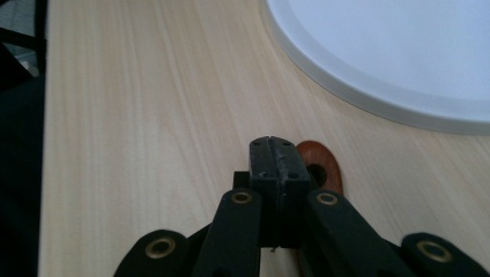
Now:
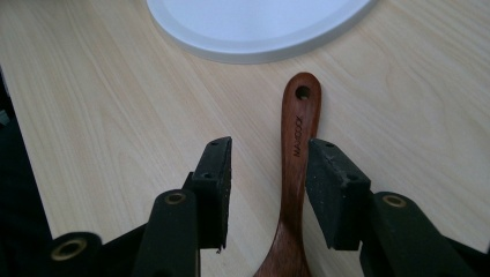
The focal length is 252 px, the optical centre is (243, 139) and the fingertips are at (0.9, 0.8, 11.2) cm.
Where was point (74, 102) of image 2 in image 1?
[127, 92]
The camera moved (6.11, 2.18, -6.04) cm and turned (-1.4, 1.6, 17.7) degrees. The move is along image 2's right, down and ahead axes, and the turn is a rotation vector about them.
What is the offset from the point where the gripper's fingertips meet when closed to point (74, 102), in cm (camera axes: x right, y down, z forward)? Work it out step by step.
Same point in image 1: (127, 92)
Lens distortion: small
With the camera's turn undone = (127, 92) rotated by (1.4, -1.6, -17.7) degrees = (108, 124)
Disparity in x = 108 - 74 = 34 px
Pixels from centre = 108 - 243 = -135 px
Depth = (focal length × move right - pixels from centre × move ahead) / disparity = (252 × 6.11 - (-135) × (-6.04)) / 34 = (1539.72 - 815.4) / 34 = 724.32 / 34 = 21.3 cm
Right of the camera ≈ -14.5 cm
Down from the camera ≈ -3.2 cm
From the fingertips = (right, down, depth) - fingertips = (-14.5, -3.2, 21.3) - (0.9, 0.8, 11.2) = (-15.4, -4.0, 10.1) cm
Between the fingers? no
